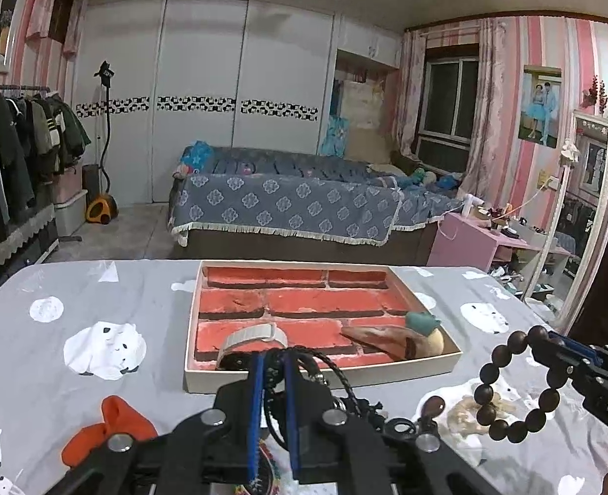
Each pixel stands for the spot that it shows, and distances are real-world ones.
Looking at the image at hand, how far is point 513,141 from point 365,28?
2.297 meters

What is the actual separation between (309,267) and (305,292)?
5.0cm

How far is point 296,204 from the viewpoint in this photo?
1.614m

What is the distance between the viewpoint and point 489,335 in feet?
1.407

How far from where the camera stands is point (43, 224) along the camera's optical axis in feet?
5.487

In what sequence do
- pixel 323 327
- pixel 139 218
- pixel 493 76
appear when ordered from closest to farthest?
1. pixel 323 327
2. pixel 493 76
3. pixel 139 218

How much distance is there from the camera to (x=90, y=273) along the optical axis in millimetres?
419

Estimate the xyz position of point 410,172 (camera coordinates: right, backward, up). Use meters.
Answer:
(1.242, -3.306, 0.875)

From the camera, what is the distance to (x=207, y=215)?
1471 mm

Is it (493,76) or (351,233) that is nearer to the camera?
(351,233)

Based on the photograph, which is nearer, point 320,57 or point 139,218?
point 139,218

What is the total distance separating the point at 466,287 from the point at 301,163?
284.3 cm

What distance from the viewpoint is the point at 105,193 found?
2.732 meters

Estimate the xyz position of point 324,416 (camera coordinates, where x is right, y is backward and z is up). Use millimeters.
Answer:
(6, -72, -45)

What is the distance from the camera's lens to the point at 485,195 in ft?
7.440

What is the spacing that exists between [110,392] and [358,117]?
13.047 ft

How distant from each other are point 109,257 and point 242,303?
6.826ft

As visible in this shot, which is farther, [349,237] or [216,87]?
[216,87]

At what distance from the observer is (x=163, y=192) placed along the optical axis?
3.205 m

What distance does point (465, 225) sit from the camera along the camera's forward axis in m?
1.757

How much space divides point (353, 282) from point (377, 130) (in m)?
3.691

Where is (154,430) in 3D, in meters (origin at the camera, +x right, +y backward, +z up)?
(-0.112, -0.180, -0.138)

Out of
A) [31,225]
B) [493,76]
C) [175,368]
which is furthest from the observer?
[493,76]
